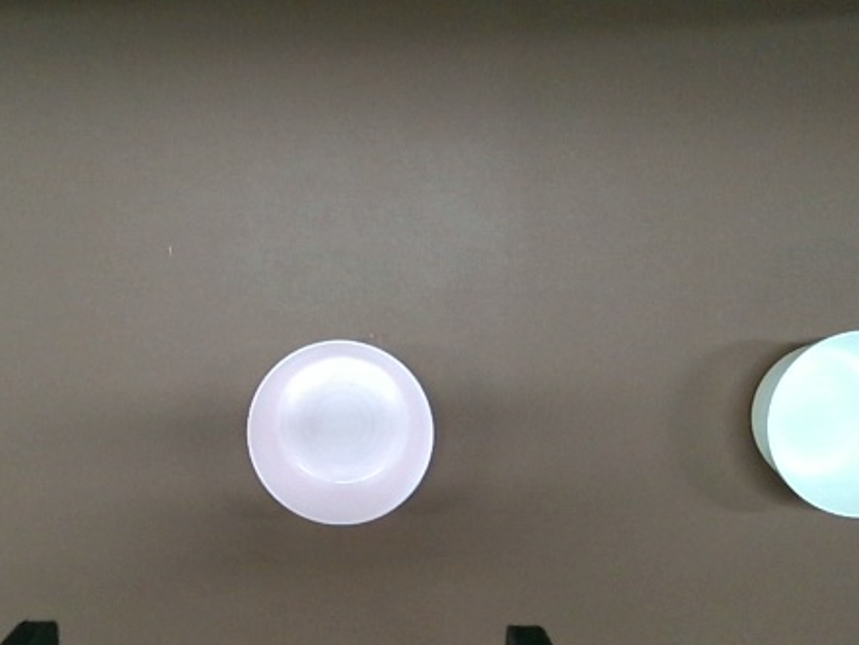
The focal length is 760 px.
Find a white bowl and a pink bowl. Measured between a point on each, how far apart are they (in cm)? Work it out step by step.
White bowl: pixel (854, 425), depth ≈ 49.8 cm
Pink bowl: pixel (341, 433), depth ≈ 52.6 cm
Gap in the image plane ≈ 34.1 cm
Depth gap = 52.6 - 49.8 = 2.8 cm
Distance = √(gap in the image plane² + depth gap²) = √(34.1² + 2.8²) = 34.2 cm
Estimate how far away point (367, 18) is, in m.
0.508
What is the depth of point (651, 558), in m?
0.520
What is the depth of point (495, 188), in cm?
51.2
